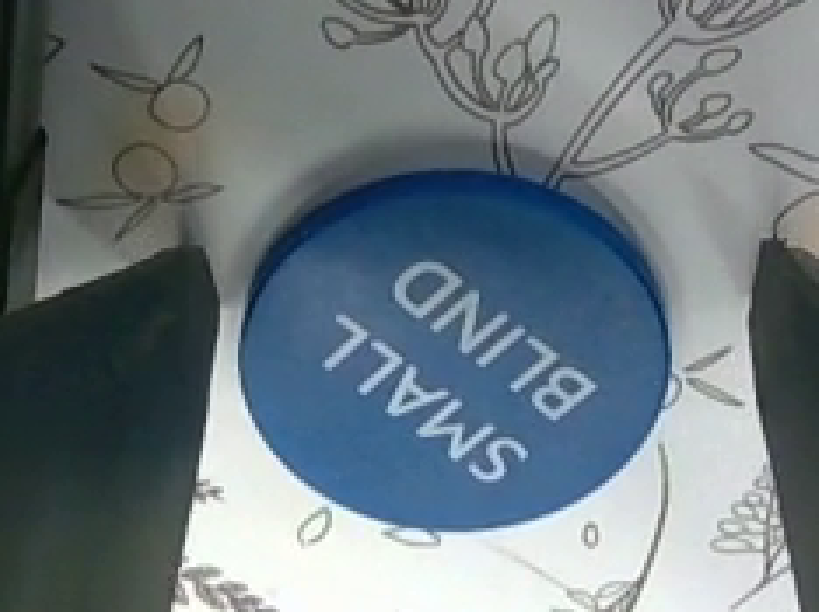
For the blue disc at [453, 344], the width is 5 centimetres.
